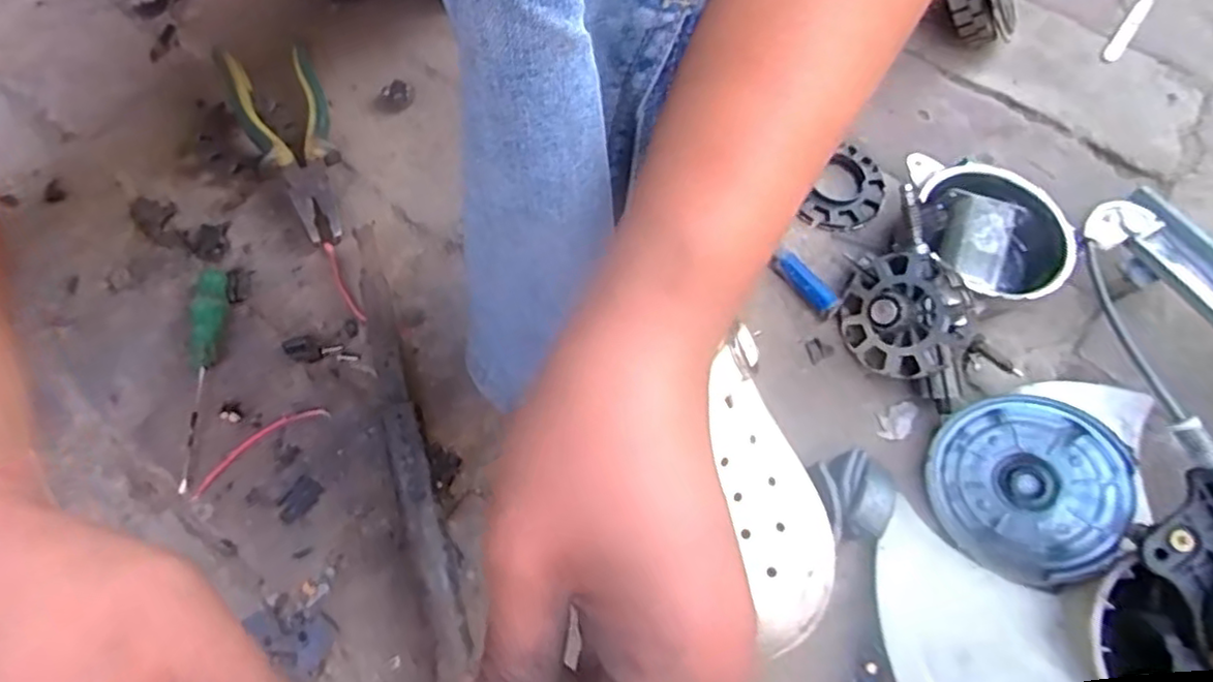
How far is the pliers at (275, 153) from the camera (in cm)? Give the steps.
Opposite edges: (229, 52), (321, 246)
True size across the view ≈ 16.5 cm
Apparent size = √((321 - 229)² + (246 - 52)²) = 215 px
Focal length ≈ 680 px
Depth = focal length × true size / apparent size = 680 × 16.5 / 215 = 52.2 cm
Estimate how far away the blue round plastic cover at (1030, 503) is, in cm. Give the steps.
Opposite edges: (924, 487), (1136, 487)
True size across the view ≈ 12.1 cm
Apparent size = 1136 - 924 = 212 px
Depth = focal length × true size / apparent size = 680 × 12.1 / 212 = 38.8 cm
